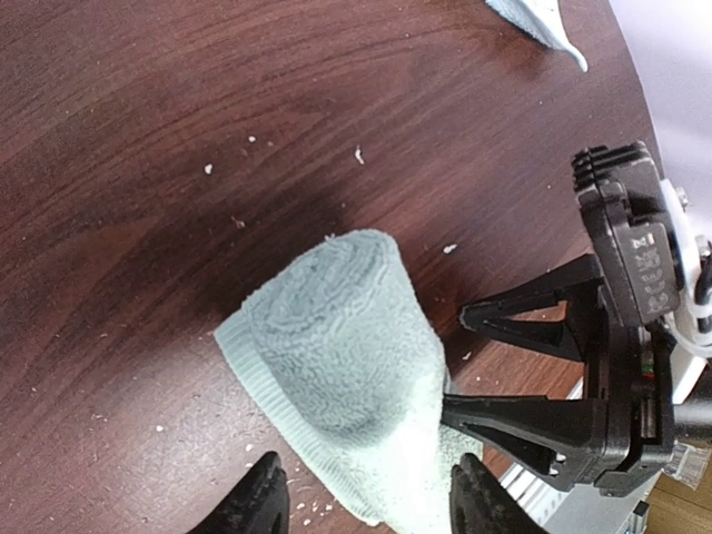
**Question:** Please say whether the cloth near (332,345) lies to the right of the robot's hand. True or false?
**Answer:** False

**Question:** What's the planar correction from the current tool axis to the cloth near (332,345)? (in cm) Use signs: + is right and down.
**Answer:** [-1.1, -2.4]

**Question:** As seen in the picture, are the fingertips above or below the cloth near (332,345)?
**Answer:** Below

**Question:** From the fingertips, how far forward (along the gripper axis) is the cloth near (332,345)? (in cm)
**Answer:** 2.7

